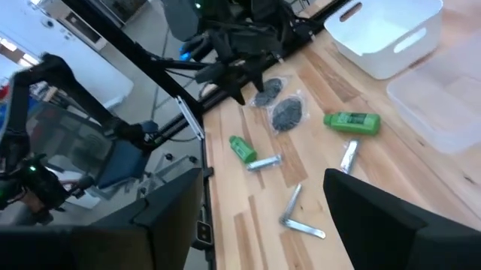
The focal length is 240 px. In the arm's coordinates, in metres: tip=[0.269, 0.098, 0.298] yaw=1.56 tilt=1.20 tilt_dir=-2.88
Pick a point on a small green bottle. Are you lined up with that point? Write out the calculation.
Small green bottle: pixel (246, 153)
Spot straight below the gripper: below the image
Offset right in the image ≈ -0.193 m
Offset up in the image ≈ 0.290 m
Image right, in the arm's axes = (cos(yaw), sin(yaw)) = (cos(1.56), sin(1.56)) = (0.011, 1.000)
Image up, in the arm's axes = (-sin(yaw), cos(yaw)) = (-1.000, 0.011)
Move = offset right × image right + offset up × image up = -0.193 × (0.011, 1.000) + 0.290 × (-1.000, 0.011) = (-0.292, -0.190) m
Goal = tip + move = (0.269, 0.098) + (-0.292, -0.190) = (-0.023, -0.092) m
Distance to move = √((-0.292)² + (-0.190)²) = 0.348 m
Lined up (within 0.02 m)? 0.348 ≥ 0.02, so no
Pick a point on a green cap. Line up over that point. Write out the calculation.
Green cap: pixel (328, 117)
Spot straight below the gripper: below the image
Offset right in the image ≈ -0.001 m
Offset up in the image ≈ 0.296 m
Image right, in the arm's axes = (cos(yaw), sin(yaw)) = (cos(1.56), sin(1.56)) = (0.011, 1.000)
Image up, in the arm's axes = (-sin(yaw), cos(yaw)) = (-1.000, 0.011)
Move = offset right × image right + offset up × image up = -0.001 × (0.011, 1.000) + 0.296 × (-1.000, 0.011) = (-0.296, 0.002) m
Goal = tip + move = (0.269, 0.098) + (-0.296, 0.002) = (-0.027, 0.100) m
Distance to move = √((-0.296)² + 0.002²) = 0.296 m
Lined up before moving (within 0.02 m)? 0.296 ≥ 0.02, so no
